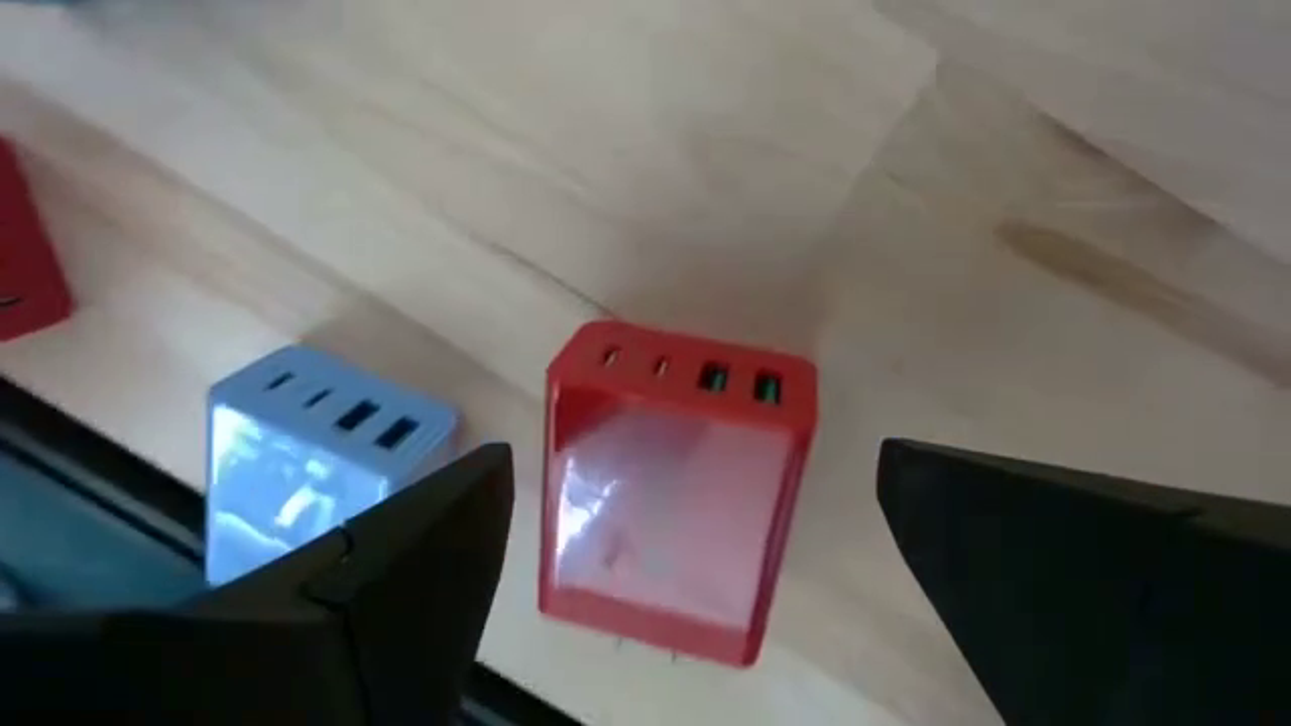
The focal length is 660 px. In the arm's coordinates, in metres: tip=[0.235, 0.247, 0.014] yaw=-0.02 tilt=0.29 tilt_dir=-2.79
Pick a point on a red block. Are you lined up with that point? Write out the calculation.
Red block: at (676, 513)
Where the gripper would land: (706, 473)
Gap right in the picture: about -0.005 m
Gap up in the picture: about -0.008 m
Picture right, in the arm's axes = (cos(yaw), sin(yaw)) = (cos(-0.02), sin(-0.02)) = (1.000, -0.020)
Picture up, in the arm's axes = (-sin(yaw), cos(yaw)) = (0.020, 1.000)
Move = gap right * picture right + gap up * picture up = -0.005 * (1.000, -0.020) + (-0.008) * (0.020, 1.000) = (-0.005, -0.008) m
New position = tip + move = (0.235, 0.247) + (-0.005, -0.008) = (0.230, 0.239) m
Distance to move = sqrt((-0.005)^2 + (-0.008)^2) = 0.009 m
Lined up (within 0.02 m)? 0.009 < 0.02, so yes
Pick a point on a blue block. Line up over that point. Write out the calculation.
Blue block: at (325, 462)
Where the gripper would land: (706, 473)
Gap right in the picture: about -0.076 m
Gap up in the picture: about -0.011 m
Picture right, in the arm's axes = (cos(yaw), sin(yaw)) = (cos(-0.02), sin(-0.02)) = (1.000, -0.020)
Picture up, in the arm's axes = (-sin(yaw), cos(yaw)) = (0.020, 1.000)
Move = gap right * picture right + gap up * picture up = -0.076 * (1.000, -0.020) + (-0.011) * (0.020, 1.000) = (-0.076, -0.009) m
New position = tip + move = (0.235, 0.247) + (-0.076, -0.009) = (0.159, 0.238) m
Distance to move = sqrt((-0.076)^2 + (-0.009)^2) = 0.077 m
Lined up already (within 0.02 m)? 0.077 >= 0.02, so no
